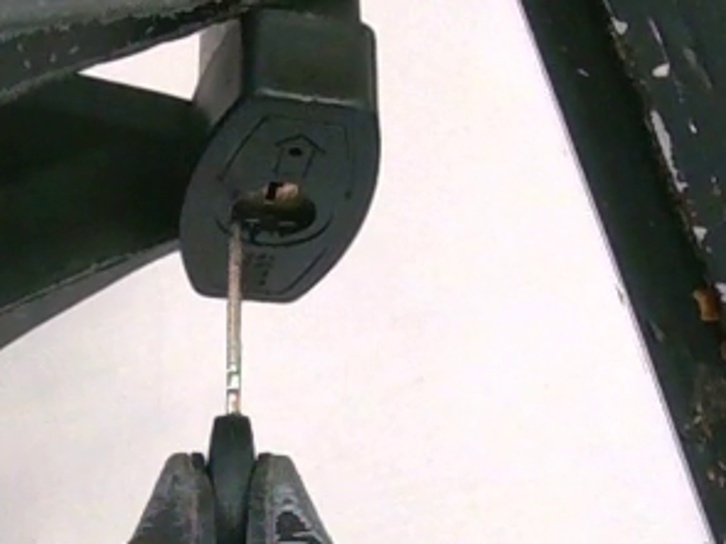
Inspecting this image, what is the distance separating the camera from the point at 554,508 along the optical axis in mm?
329

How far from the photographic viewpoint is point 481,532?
0.336 m

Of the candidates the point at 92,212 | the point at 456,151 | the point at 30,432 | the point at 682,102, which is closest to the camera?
the point at 92,212

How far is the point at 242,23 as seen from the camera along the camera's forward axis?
0.507ft

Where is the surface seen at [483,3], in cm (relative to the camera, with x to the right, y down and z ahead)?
(3.5, -8.0, 32.9)

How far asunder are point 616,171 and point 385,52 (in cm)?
7.9

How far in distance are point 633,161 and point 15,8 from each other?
0.749ft

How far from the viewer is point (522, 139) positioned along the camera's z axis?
1.071 feet

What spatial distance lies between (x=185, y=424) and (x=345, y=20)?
0.233 m

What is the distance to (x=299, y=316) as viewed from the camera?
0.350 meters

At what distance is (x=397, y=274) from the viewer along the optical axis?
340mm

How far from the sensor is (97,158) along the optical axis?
196 millimetres

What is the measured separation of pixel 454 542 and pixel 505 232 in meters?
0.100

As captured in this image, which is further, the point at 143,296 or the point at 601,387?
the point at 143,296

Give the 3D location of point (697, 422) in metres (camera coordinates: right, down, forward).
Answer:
(0.098, 0.045, 0.323)

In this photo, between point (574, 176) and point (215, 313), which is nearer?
point (574, 176)

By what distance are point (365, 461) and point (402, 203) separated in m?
0.084

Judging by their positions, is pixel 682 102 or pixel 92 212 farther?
pixel 682 102

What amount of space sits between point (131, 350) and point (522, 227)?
0.142 m

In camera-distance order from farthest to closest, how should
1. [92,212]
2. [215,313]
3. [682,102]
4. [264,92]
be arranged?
[215,313], [682,102], [92,212], [264,92]

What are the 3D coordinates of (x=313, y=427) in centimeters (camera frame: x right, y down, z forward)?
(-1.7, 5.2, 35.0)

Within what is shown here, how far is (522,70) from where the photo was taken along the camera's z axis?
32.6 cm

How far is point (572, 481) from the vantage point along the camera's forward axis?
327 mm
